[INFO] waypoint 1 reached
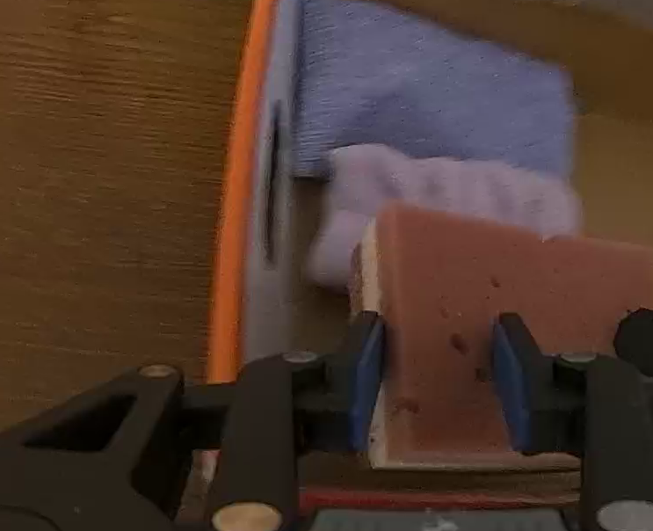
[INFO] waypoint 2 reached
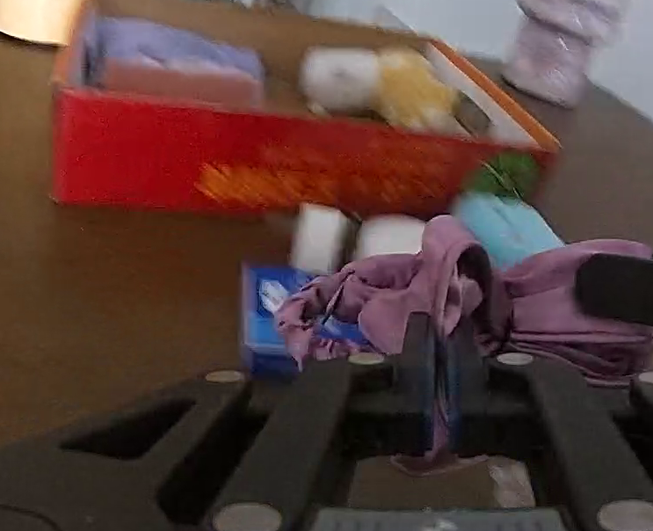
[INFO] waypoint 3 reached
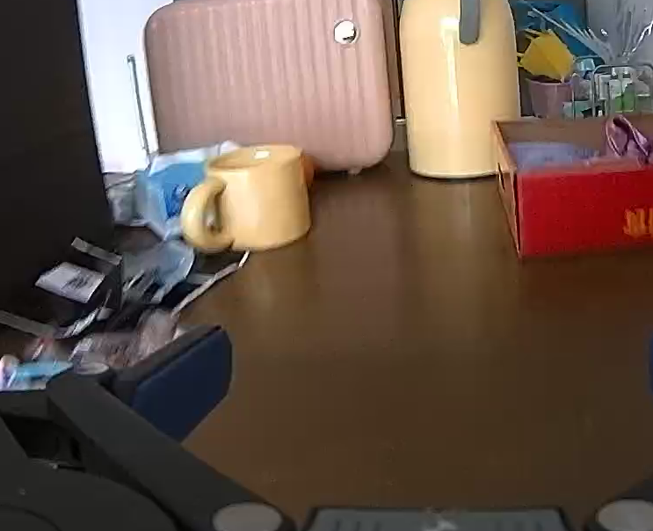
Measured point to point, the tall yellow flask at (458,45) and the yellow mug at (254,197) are 11.4 inches apart.
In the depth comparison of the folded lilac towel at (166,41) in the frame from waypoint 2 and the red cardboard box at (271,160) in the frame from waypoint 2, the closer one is the red cardboard box.
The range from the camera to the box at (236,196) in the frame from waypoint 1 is 7.3 inches.
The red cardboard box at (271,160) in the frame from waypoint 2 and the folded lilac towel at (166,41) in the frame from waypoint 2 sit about 7.3 inches from each other.
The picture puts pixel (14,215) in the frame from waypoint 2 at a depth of 13.2 inches.
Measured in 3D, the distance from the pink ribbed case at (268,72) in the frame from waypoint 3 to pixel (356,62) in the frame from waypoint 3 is 4.1 inches.
